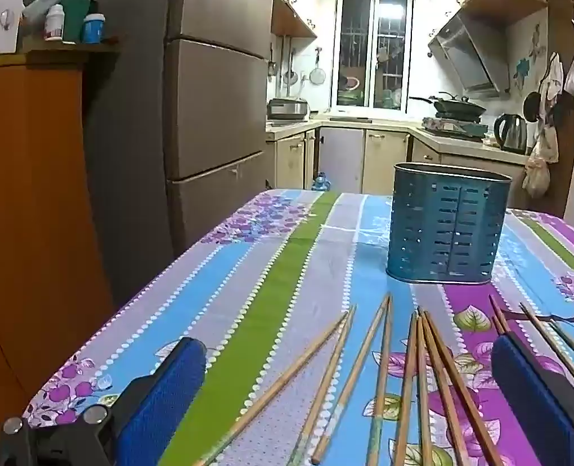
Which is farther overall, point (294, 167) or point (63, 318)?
point (294, 167)

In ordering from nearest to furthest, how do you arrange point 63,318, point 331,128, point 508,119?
point 63,318 → point 508,119 → point 331,128

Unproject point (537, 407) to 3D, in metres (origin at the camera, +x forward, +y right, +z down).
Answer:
(0.064, 0.063, 0.046)

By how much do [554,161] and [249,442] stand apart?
161.9 cm

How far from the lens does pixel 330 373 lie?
0.884 feet

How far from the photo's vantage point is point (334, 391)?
25.3 centimetres

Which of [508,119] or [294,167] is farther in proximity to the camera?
[294,167]

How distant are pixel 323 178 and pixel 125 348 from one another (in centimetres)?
275.3

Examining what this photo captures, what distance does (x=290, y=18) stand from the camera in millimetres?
2399

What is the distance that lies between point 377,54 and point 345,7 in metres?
0.644

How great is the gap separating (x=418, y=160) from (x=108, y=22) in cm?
207.2

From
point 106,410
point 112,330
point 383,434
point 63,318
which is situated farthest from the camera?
point 63,318

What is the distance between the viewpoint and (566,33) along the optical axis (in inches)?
38.36

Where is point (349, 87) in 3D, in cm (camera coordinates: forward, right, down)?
(338.8, 61.6, -154.5)

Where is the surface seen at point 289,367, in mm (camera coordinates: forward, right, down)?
(283, -1, 115)

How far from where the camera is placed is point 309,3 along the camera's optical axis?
2543 millimetres

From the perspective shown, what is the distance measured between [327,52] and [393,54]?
0.691 m

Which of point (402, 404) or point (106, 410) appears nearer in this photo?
point (106, 410)

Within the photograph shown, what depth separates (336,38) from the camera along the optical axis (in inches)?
125.10

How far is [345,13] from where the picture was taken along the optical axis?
306.8 cm

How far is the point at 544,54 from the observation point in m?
1.254

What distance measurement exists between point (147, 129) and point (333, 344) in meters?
0.735

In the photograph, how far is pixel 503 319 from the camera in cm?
31.2
